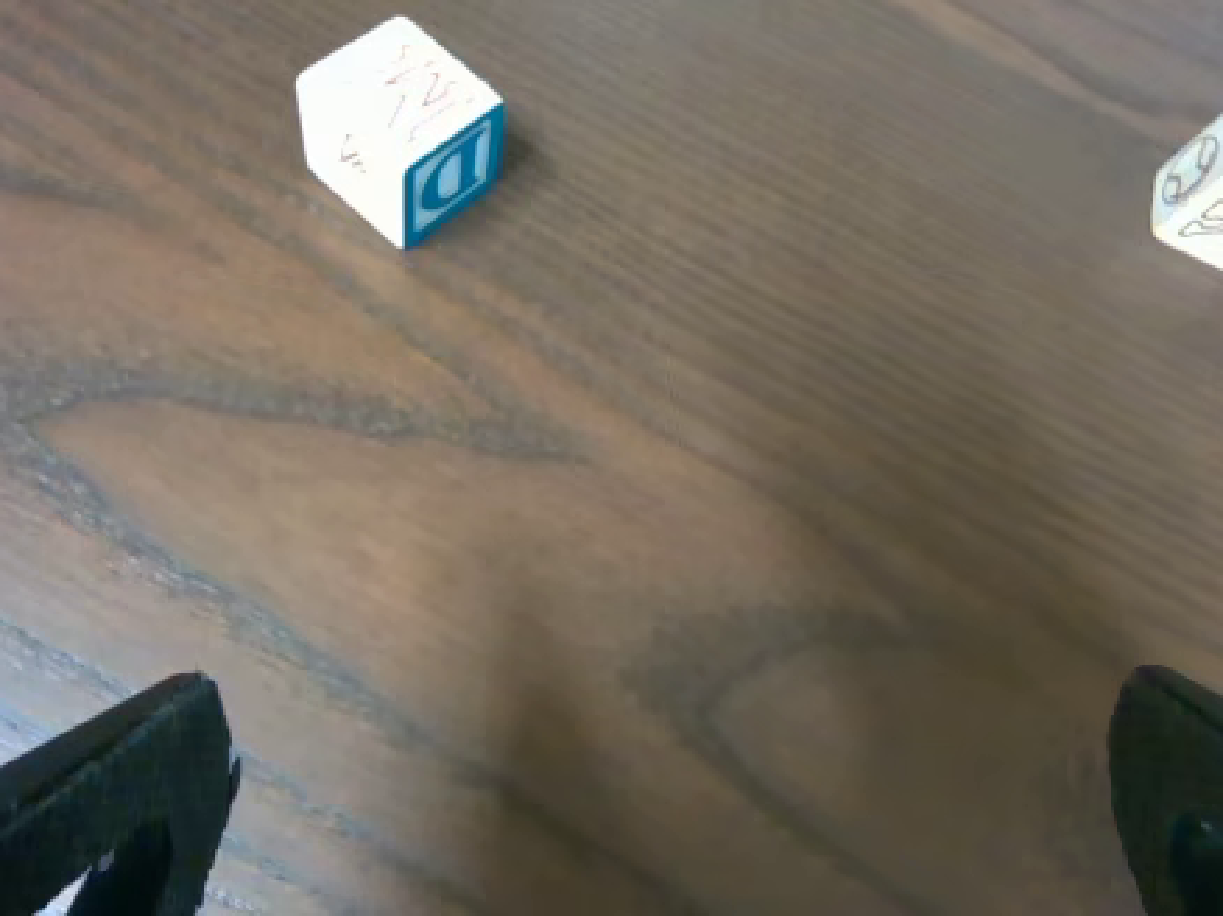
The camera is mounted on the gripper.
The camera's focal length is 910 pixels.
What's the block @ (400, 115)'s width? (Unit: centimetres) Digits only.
4.2
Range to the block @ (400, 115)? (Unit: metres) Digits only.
0.177
